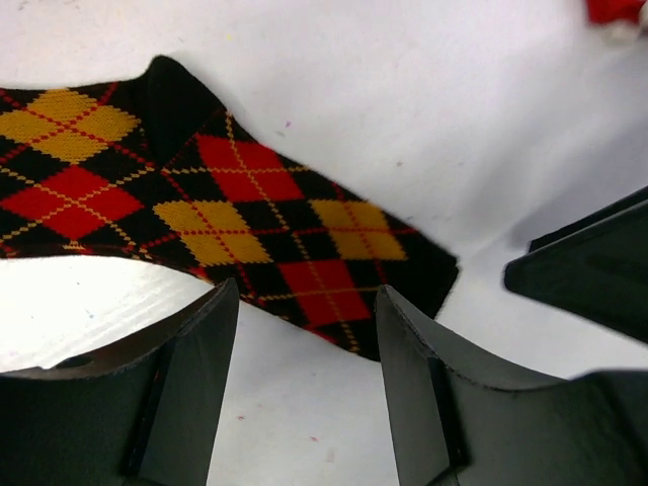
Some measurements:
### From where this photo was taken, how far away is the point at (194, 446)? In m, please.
Looking through the camera, the point at (194, 446) is about 0.10 meters away.

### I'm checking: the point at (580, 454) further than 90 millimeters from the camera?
no

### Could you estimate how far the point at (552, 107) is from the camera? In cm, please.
Measured from the camera, the point at (552, 107) is 25 centimeters away.

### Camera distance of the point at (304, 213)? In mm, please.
The estimated depth of the point at (304, 213) from the camera is 215 millimeters.

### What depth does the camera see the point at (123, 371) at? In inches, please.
The point at (123, 371) is at a depth of 3 inches.

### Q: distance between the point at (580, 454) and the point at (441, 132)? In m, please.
The vector from the point at (580, 454) to the point at (441, 132) has a length of 0.22 meters.

